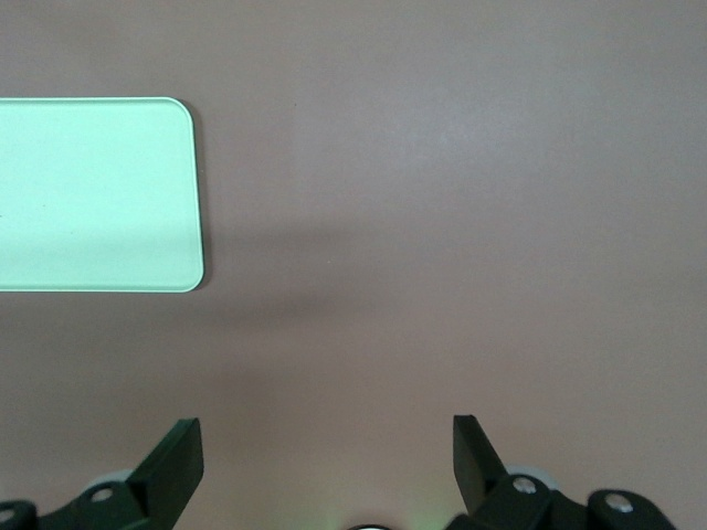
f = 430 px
Along the viewing direction, how far away is the spot at (375, 427), in centimeters? 65.4
Who's closer to the camera, the spot at (112, 45) or the spot at (440, 508)? spot at (112, 45)
Is the spot at (72, 507) nearer the camera than the spot at (55, 108), or is it the reverse? spot at (72, 507)
From where this photo was taken, how far away is the spot at (42, 414), in centimeters? 67.0
Let me check the distance from the spot at (72, 507) to the spot at (16, 301). Report lengths in centimeters. 69.2
how far is the spot at (375, 427) from the spot at (112, 45) in real life
Report lengths in centimeters. 64.8
Depth reading at the spot at (16, 301), in centimeters? 63.2
